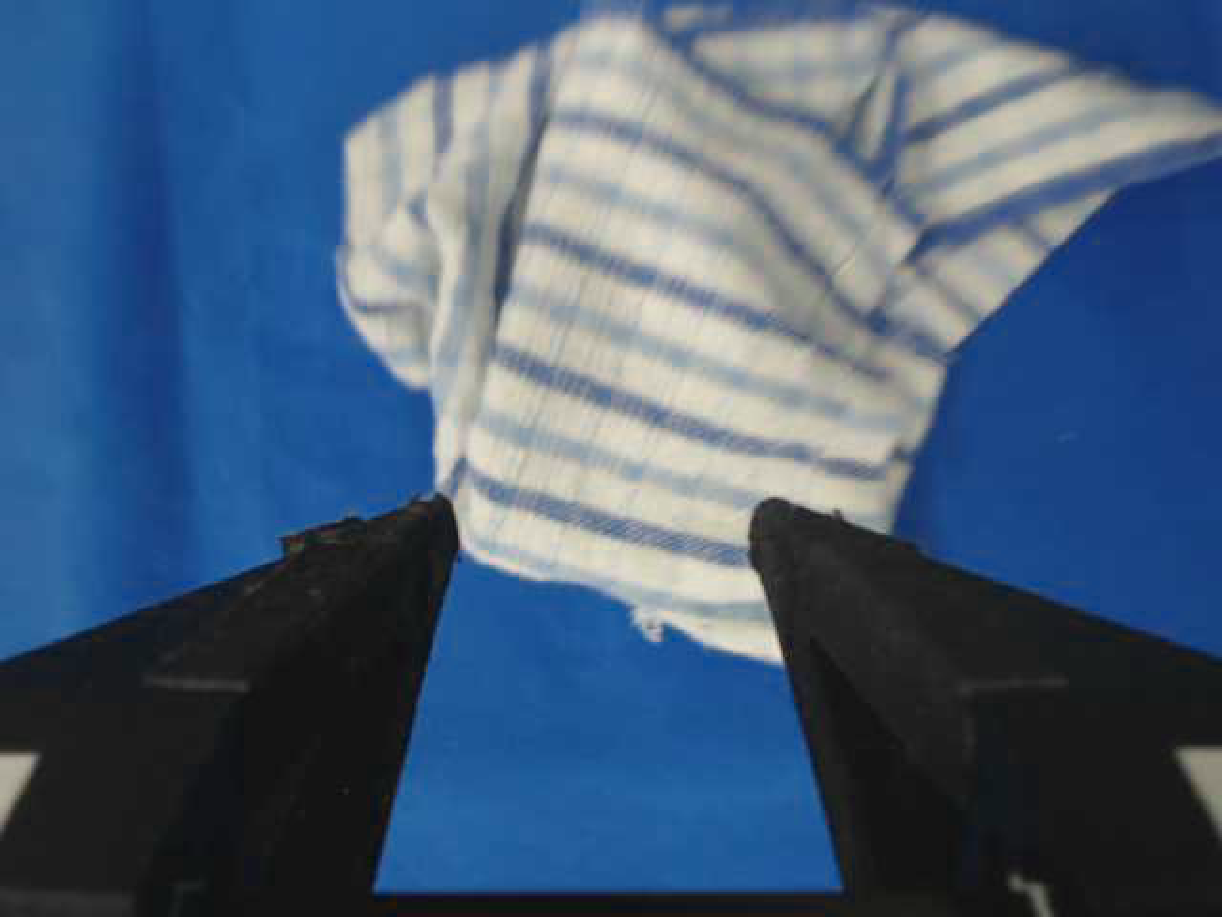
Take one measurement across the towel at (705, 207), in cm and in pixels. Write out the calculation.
Physical size ≈ 13.5 cm
Opposite edges: (523, 47), (934, 408)
Size in pixels = sqrt((934 - 523)^2 + (408 - 47)^2) = 547 px
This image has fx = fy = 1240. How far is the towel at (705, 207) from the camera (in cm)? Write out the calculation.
Distance = focal length * physical size / size in pixels = 1240 * 13.5 / 547 = 30.6 cm
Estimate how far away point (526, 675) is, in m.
0.298
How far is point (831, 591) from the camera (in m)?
0.124
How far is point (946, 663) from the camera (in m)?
0.096
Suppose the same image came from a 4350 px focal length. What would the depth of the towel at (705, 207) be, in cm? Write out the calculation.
Distance = focal length * physical size / size in pixels = 4350 * 13.5 / 547 = 107.4 cm
